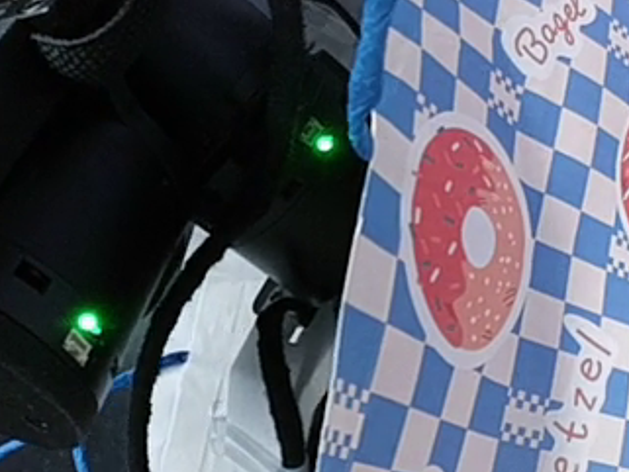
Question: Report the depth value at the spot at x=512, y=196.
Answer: Around 156 mm.

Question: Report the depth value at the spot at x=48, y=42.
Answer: Around 100 mm.

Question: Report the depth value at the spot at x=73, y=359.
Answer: Around 99 mm.

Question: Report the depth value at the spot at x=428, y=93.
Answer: Around 142 mm.

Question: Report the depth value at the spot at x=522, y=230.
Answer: Around 157 mm.

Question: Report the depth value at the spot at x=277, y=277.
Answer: Around 179 mm.

